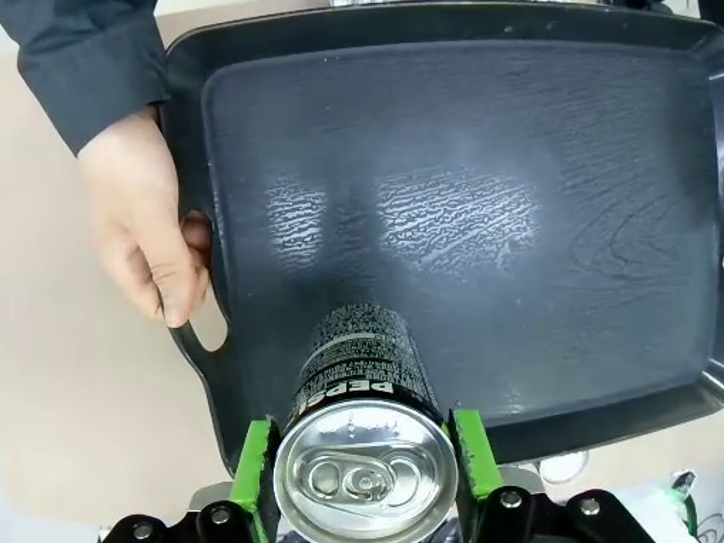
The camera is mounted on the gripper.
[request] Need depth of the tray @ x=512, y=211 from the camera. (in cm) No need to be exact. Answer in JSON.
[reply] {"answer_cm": 32}
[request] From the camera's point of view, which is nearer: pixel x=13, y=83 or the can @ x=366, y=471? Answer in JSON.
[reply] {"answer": "can @ x=366, y=471"}
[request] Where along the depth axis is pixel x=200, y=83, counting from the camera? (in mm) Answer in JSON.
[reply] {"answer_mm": 289}
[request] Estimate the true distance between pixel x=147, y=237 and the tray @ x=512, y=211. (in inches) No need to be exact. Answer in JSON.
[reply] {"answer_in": 9}
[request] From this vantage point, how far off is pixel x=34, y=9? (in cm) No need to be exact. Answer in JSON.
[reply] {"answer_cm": 21}
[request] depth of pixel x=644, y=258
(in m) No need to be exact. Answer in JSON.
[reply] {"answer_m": 0.33}
